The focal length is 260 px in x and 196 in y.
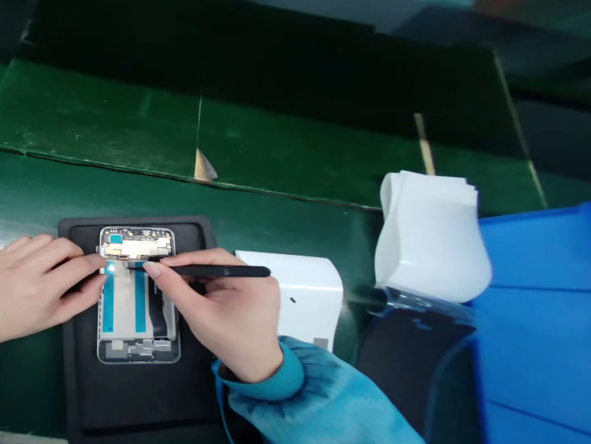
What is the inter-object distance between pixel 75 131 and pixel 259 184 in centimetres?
22.5

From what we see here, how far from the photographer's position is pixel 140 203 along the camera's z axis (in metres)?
0.267

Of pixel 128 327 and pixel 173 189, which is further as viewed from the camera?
pixel 173 189

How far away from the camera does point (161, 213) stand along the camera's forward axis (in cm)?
28.0

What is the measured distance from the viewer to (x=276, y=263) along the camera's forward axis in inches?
13.36

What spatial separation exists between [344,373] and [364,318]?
15.4 centimetres

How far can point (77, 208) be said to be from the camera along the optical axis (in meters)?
0.218

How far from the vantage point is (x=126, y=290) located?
0.224m

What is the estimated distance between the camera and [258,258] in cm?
33.3

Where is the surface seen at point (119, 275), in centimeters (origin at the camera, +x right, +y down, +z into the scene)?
(-13.1, 6.9, 22.1)

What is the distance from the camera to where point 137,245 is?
0.238 meters

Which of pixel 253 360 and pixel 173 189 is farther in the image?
pixel 173 189

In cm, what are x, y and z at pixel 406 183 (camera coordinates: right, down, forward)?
(10.6, -5.8, 45.5)

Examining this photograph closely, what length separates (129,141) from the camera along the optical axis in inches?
10.52

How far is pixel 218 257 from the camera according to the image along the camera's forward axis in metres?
0.222

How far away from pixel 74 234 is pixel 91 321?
10.8 centimetres

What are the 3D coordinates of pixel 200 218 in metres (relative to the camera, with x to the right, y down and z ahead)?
(-0.073, -0.004, 0.287)

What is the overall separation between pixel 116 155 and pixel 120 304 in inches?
8.07

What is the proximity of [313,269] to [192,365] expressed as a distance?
180 mm

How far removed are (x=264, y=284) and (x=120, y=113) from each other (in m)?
0.275
